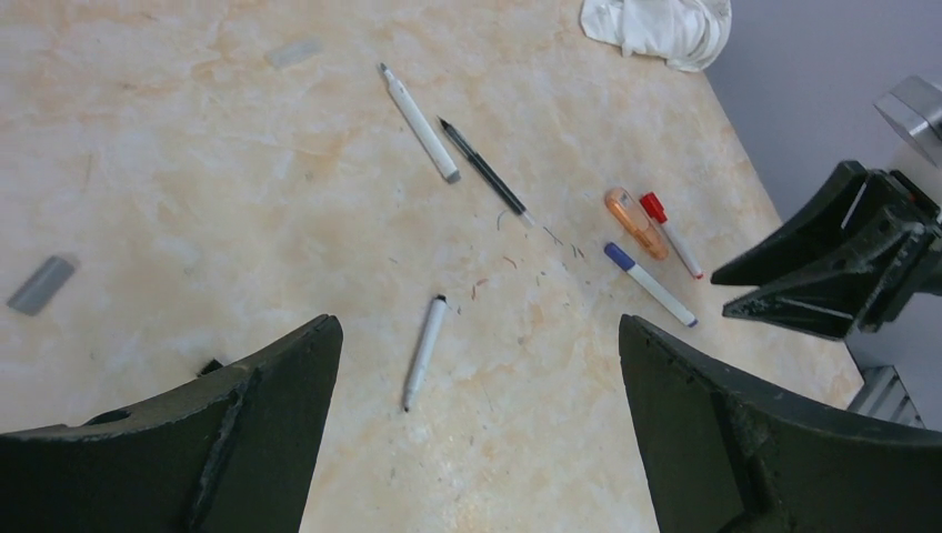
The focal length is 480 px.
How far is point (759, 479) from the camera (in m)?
0.073
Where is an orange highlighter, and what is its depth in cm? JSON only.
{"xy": [622, 205], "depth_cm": 46.3}
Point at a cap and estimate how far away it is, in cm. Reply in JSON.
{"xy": [652, 205], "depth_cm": 49.0}
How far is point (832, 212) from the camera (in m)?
0.331
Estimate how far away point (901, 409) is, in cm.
62.8
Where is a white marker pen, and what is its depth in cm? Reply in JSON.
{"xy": [403, 100], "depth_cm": 38.3}
